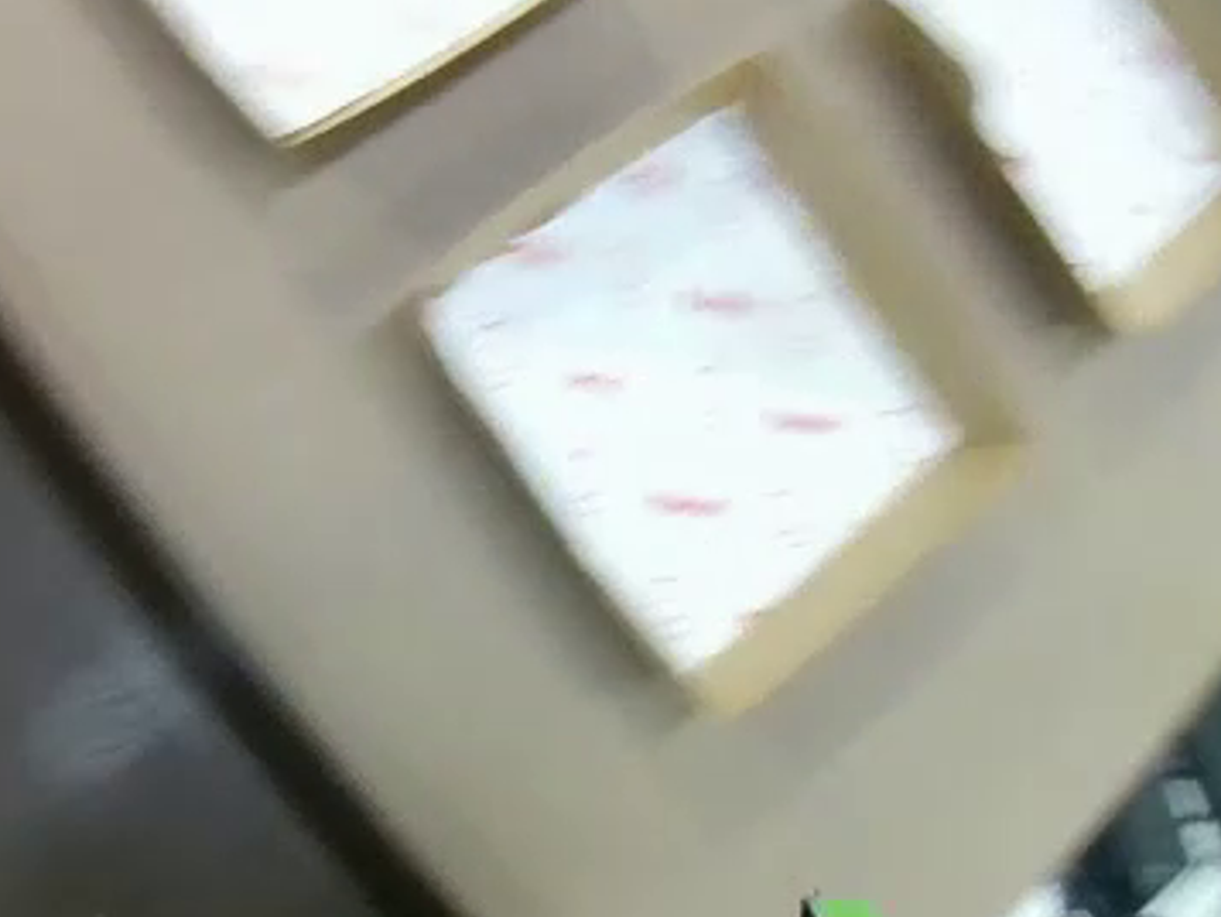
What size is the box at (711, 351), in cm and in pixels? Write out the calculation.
True span: about 15.7 cm
Opposite edges: (575, 159), (884, 594)
Apparent span = sqrt((884 - 575)^2 + (594 - 159)^2) = 534 px
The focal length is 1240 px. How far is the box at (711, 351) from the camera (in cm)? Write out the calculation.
Distance = focal length * true span / apparent span = 1240 * 15.7 / 534 = 36.5 cm
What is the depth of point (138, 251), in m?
0.328
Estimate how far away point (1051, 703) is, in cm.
38.1
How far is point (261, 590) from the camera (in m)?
0.331
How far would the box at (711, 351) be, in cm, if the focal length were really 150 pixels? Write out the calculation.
Distance = focal length * true span / apparent span = 150 * 15.7 / 534 = 4.4 cm
